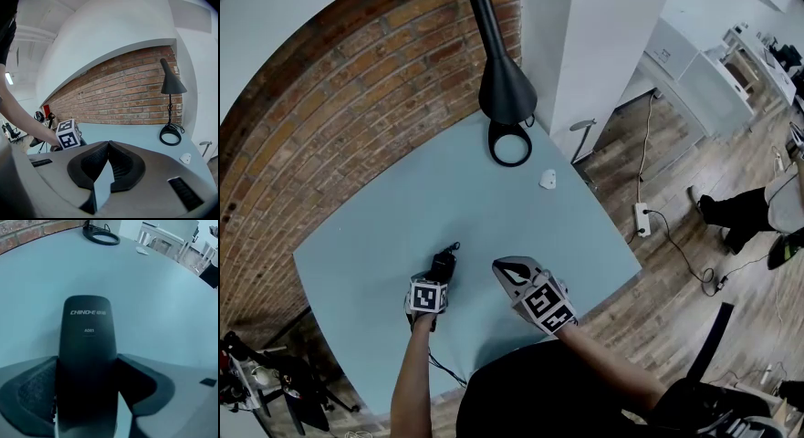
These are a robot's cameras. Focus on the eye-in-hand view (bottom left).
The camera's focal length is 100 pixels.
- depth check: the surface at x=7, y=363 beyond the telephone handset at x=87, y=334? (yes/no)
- Yes
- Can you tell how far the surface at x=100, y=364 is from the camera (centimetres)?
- 8.5 centimetres
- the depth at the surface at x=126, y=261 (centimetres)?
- 29.5 centimetres
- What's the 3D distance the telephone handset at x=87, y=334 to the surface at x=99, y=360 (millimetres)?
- 23 millimetres
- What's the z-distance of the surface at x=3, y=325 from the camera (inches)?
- 5.2 inches
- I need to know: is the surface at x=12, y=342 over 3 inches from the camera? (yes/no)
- Yes
